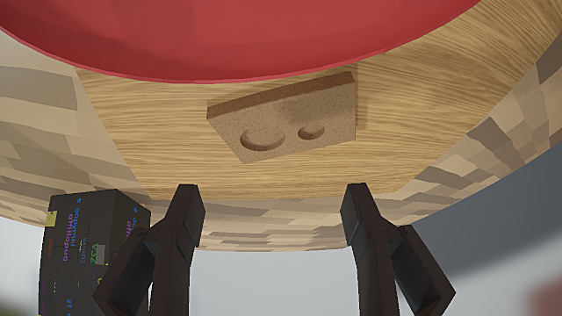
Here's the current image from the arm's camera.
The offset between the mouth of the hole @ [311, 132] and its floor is 0.5 cm.
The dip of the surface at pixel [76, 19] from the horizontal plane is 25 degrees.
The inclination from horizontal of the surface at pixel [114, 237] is 89 degrees.
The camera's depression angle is 30 degrees.
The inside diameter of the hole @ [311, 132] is 2.0 cm.
